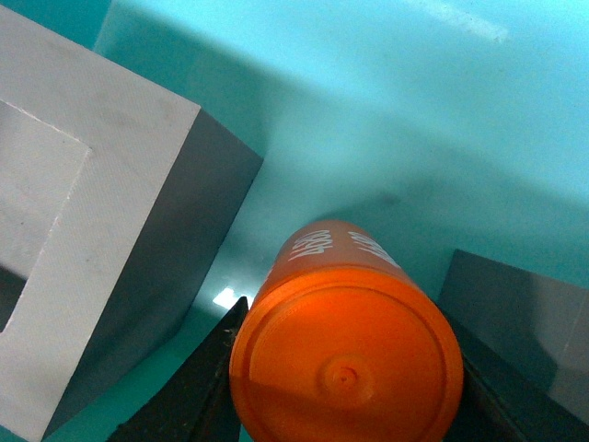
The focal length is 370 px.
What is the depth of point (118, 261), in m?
0.082
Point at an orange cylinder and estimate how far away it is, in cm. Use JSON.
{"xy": [346, 356], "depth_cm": 6.9}
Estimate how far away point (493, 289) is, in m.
0.109
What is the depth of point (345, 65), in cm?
15.1
